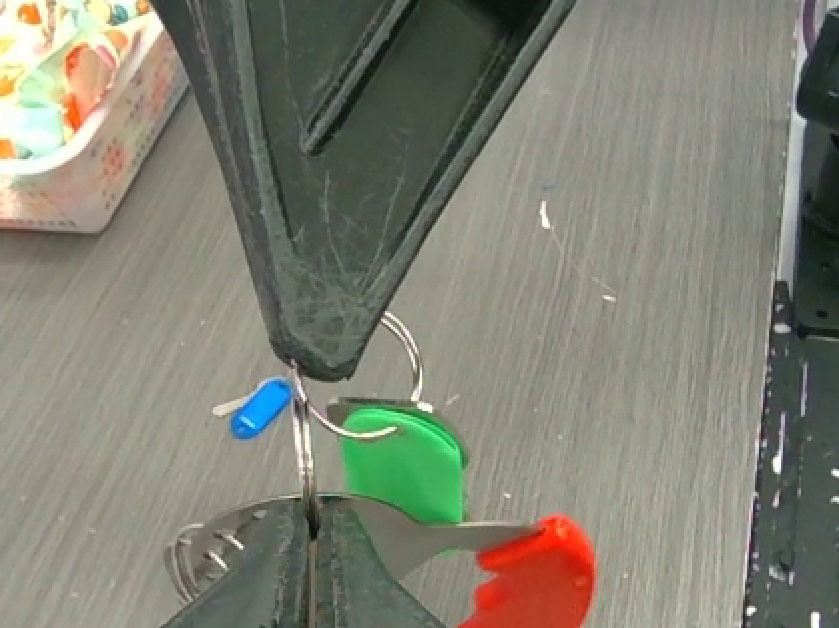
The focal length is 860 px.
Which is nearer in depth, the blue key @ <260, 409> or the red tag @ <527, 583>? red tag
Which is nearer in depth, the white basket @ <0, 192> or the green key @ <405, 465>? green key
Would a ruler show the green key @ <405, 465> as wider than 0.88 cm? Yes or no? yes
